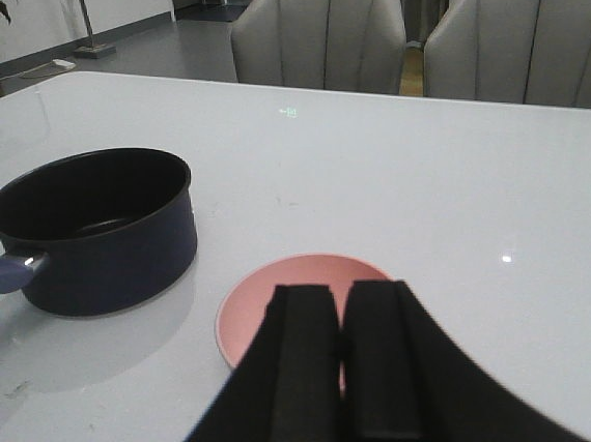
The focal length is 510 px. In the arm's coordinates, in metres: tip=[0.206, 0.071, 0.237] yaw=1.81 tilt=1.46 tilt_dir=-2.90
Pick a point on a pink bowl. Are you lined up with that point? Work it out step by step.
Pink bowl: at (241, 315)
Going straight down, the gripper lands at: (342, 321)
Error right in the picture ≈ -0.081 m
Error up in the picture ≈ 0.199 m
Picture right, in the arm's axes = (cos(yaw), sin(yaw)) = (cos(1.81), sin(1.81)) = (-0.237, 0.972)
Picture up, in the arm's axes = (-sin(yaw), cos(yaw)) = (-0.972, -0.237)
Move = error right * picture right + error up * picture up = -0.081 * (-0.237, 0.972) + 0.199 * (-0.972, -0.237) = (-0.174, -0.126) m
New position = tip + move = (0.206, 0.071) + (-0.174, -0.126) = (0.032, -0.055) m
Distance to move = sqrt((-0.174)^2 + (-0.126)^2) = 0.215 m
Lined up (within 0.02 m)? 0.215 >= 0.02, so no
